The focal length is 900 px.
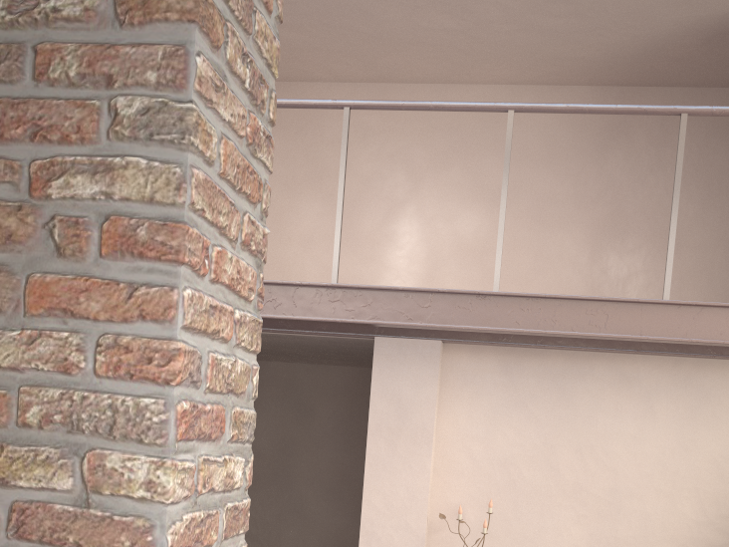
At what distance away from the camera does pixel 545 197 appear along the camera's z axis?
7481mm

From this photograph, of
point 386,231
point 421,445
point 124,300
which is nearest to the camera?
point 124,300

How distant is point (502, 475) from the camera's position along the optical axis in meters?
5.37

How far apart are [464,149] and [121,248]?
6.56m

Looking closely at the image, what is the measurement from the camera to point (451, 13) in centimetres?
660

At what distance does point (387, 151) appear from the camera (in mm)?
7757

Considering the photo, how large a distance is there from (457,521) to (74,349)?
445cm

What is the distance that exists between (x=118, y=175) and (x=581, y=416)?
4507 millimetres

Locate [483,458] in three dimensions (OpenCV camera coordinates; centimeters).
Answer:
(73, 111, 541)

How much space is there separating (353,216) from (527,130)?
152 centimetres

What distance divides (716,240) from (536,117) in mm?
1699

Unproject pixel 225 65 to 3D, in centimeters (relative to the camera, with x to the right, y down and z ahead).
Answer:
(-20, -29, 142)

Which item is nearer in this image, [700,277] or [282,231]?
[700,277]

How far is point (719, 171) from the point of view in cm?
730

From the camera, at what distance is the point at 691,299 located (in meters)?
7.15

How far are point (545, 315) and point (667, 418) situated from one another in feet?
3.77

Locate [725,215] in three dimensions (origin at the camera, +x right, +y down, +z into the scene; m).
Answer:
(2.76, -0.42, 7.23)

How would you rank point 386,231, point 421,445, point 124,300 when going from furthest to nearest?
point 386,231 → point 421,445 → point 124,300

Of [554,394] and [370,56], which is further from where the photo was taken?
[370,56]

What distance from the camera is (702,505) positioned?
16.9ft

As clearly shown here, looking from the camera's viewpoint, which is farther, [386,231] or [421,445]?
[386,231]

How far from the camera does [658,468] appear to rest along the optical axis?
5.24 m

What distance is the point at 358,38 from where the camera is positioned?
709 cm
